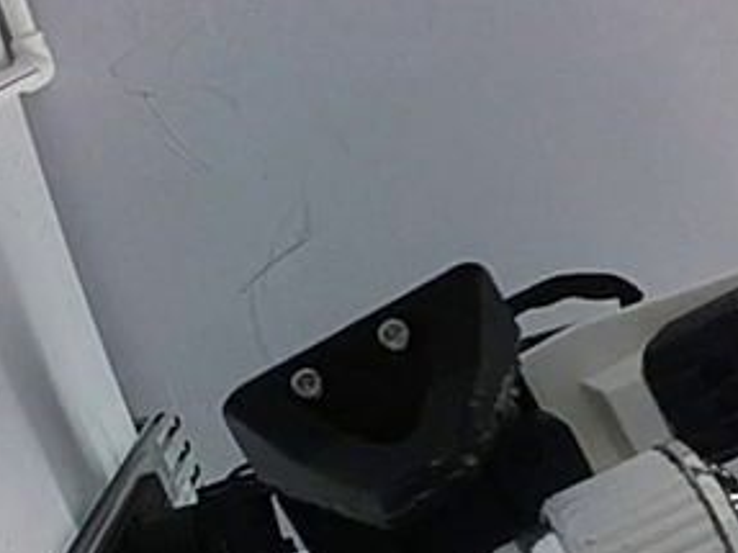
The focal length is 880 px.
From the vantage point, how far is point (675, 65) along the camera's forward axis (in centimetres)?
79.1

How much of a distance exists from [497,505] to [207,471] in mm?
728

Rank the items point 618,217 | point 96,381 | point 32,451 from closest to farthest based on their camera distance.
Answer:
point 32,451, point 96,381, point 618,217

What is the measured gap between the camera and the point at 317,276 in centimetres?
83.5

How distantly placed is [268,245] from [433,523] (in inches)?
25.45

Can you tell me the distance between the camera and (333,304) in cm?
84.1

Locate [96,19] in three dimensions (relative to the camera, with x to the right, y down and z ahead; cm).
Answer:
(-26.2, -24.4, 78.7)

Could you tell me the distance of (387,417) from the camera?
181 mm

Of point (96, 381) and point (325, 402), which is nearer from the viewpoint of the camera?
point (325, 402)

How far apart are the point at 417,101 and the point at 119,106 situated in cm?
28.4

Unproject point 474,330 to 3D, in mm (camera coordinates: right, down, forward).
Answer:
(22, 11, 180)

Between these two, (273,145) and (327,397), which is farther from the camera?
(273,145)

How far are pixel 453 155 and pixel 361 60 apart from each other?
124mm

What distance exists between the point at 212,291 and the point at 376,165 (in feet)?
0.654

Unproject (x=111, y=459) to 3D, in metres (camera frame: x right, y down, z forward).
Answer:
(-0.229, 0.161, 0.745)

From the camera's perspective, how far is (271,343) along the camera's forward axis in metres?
0.849

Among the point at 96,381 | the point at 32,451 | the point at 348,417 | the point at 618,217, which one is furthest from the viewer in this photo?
the point at 618,217

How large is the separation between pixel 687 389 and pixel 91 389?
63.5cm

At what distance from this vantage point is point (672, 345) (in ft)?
0.662

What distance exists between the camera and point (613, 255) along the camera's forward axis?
828 millimetres

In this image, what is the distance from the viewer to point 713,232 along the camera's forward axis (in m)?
0.823

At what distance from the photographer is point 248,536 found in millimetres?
646

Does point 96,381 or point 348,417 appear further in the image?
point 96,381
